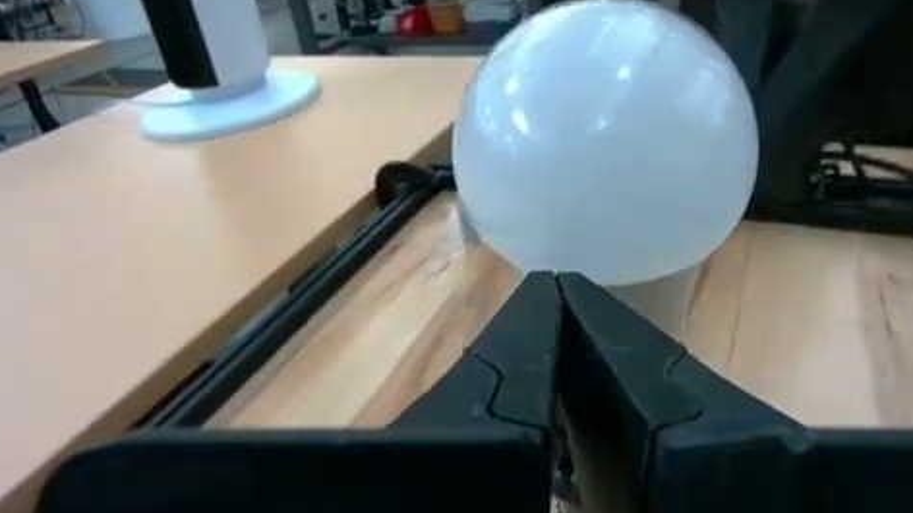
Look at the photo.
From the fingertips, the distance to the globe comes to 2.9 cm.
